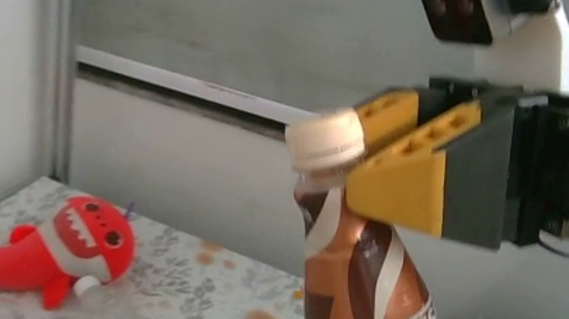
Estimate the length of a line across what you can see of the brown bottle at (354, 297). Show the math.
True size ≈ 5.1 cm
Endpoints: (306, 309), (422, 282)
Size in the image = √((422 - 306)² + (309 - 282)²) = 119 px
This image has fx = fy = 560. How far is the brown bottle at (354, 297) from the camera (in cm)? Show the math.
Distance from the camera = focal length × true size / size in the image = 560 × 5.1 / 119 = 24.0 cm
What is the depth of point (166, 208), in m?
1.033
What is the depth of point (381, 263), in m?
0.230
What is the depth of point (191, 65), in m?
0.893
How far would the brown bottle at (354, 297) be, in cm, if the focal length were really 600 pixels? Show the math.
Distance from the camera = focal length × true size / size in the image = 600 × 5.1 / 119 = 25.7 cm
